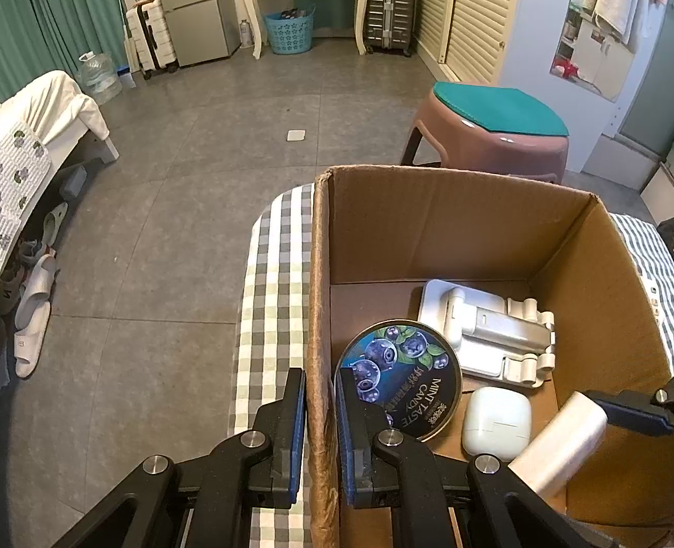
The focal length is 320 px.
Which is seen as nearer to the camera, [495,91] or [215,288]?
[495,91]

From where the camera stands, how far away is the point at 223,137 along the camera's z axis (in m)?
1.244

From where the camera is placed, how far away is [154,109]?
149.4 cm

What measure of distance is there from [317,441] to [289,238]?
0.205m

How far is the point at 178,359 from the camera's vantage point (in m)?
0.730

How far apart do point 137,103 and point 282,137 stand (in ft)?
4.315

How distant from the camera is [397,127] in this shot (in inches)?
50.27

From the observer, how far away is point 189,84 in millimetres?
1660

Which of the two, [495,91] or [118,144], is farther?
[118,144]

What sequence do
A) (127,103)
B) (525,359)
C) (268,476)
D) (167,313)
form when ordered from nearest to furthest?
(268,476) < (525,359) < (167,313) < (127,103)

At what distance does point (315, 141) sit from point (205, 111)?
27.82 inches

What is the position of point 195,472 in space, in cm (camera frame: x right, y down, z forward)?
(-3.5, 4.9, 6.1)

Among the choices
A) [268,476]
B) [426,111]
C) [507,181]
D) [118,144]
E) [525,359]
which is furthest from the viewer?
[118,144]

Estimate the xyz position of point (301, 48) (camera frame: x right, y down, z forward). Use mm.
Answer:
(-225, -1623, 1833)

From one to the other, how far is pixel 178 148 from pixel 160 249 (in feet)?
1.960

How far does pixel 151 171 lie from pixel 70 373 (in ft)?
2.887

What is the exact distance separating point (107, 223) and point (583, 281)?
4.490ft

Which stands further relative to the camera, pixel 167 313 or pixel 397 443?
pixel 167 313

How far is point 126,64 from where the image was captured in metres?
1.986

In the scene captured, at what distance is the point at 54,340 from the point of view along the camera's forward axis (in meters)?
0.731

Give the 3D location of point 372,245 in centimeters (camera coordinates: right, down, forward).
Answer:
(2.3, -1.9, 20.4)

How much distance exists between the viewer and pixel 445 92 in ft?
1.737

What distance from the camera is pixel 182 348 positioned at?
2.444ft
